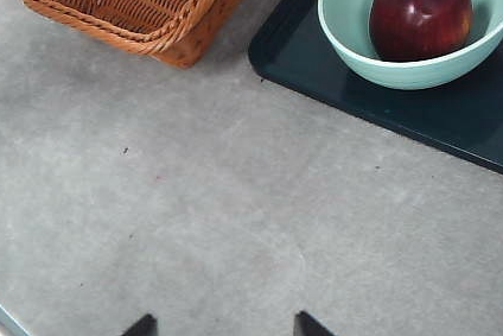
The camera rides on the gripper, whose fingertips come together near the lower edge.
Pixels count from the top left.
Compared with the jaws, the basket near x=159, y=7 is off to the left.
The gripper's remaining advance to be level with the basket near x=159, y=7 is 15.8 inches.
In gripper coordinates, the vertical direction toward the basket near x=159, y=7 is up.
